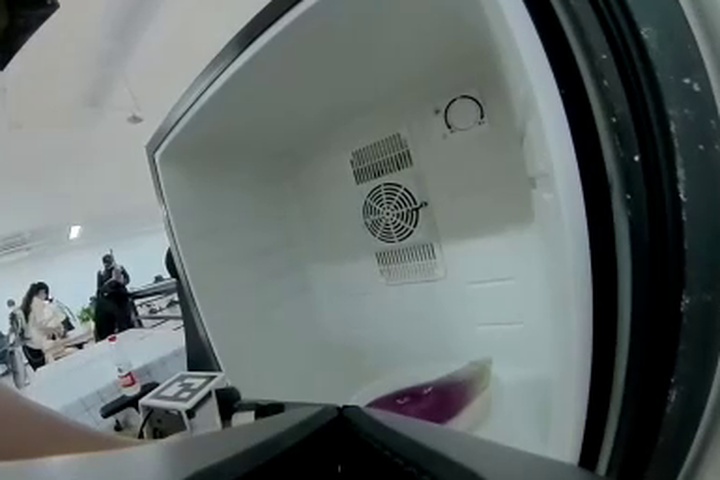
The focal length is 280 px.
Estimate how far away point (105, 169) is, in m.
3.236
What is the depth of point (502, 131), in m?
0.278
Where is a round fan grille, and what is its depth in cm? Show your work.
Location: (391, 208)
Edge pixels: (392, 183), (392, 241)
Size in pixels = 241 - 183 = 58 px
Physical size ~ 8.2 cm
Depth = focal length * physical size / size in pixels = 280 * 8.2 / 58 = 39.6 cm
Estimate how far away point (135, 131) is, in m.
3.201
